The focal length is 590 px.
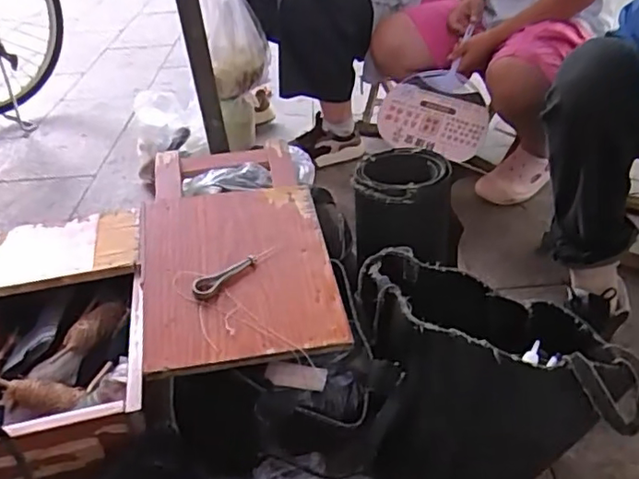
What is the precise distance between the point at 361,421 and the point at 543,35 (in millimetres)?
739

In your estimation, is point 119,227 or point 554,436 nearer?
point 554,436

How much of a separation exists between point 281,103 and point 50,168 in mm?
635

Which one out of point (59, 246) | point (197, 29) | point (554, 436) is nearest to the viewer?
point (554, 436)

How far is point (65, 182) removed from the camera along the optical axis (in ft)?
4.908

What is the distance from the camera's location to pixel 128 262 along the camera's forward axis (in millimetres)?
862

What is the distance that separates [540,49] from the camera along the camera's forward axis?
0.979 m

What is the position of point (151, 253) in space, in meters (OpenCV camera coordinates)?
(-0.208, 0.018, 0.737)

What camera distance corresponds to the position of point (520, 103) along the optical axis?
3.564 ft

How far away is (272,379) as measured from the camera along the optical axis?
663 mm

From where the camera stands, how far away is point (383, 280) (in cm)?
68.8

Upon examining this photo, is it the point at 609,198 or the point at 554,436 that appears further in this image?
the point at 609,198

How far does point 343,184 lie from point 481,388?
820 millimetres

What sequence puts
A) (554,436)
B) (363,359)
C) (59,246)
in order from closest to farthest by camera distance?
(554,436) → (363,359) → (59,246)

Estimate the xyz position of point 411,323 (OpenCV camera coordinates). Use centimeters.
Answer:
(9.8, 8.9, 61.9)

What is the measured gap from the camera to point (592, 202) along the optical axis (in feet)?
2.448

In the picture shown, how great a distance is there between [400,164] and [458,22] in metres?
0.452

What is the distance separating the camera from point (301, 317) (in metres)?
0.665

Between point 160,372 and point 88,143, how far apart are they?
1217mm

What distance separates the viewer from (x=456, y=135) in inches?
43.23

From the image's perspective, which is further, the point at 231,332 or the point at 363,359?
the point at 363,359

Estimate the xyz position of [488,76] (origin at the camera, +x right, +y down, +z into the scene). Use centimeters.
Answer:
(29.8, -28.7, 102.8)

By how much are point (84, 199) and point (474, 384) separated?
1120 millimetres
